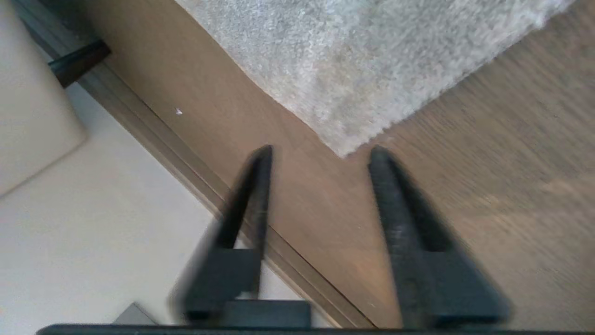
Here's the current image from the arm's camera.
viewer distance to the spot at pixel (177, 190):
0.68 m
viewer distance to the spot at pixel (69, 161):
0.62 m
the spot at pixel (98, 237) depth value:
0.60 m
